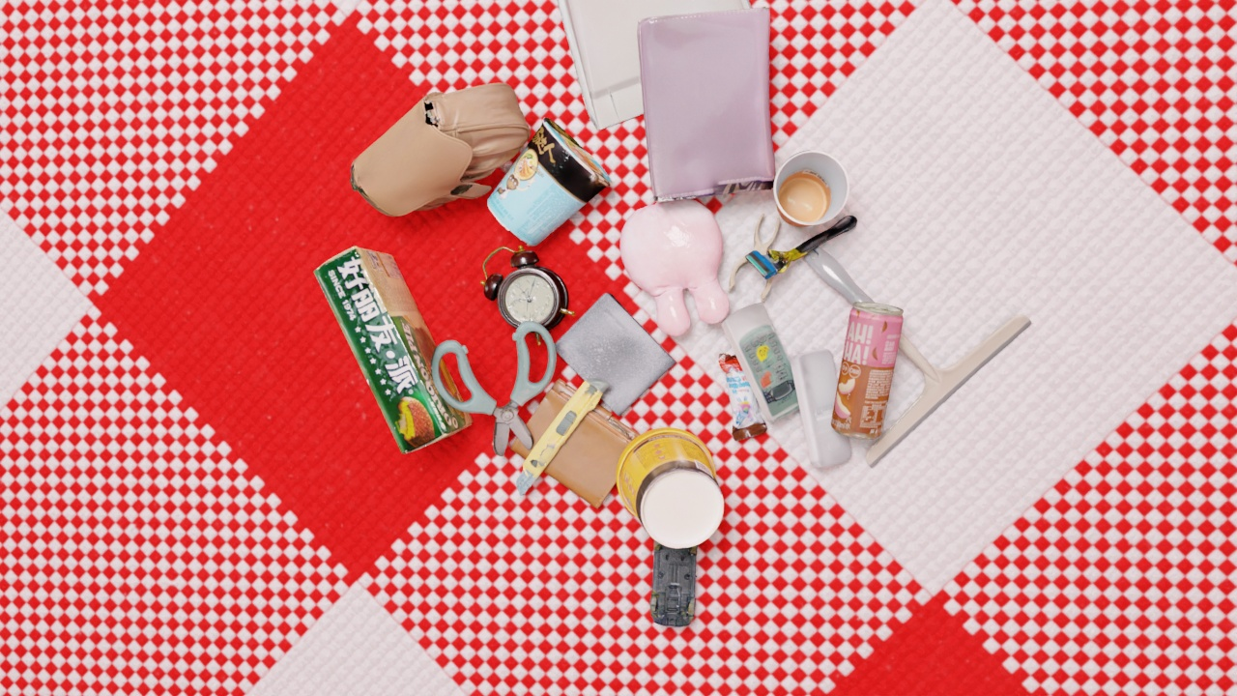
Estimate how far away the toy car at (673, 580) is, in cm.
106.2
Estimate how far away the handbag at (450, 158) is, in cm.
99.9
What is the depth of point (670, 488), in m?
0.948
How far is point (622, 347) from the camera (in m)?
1.060
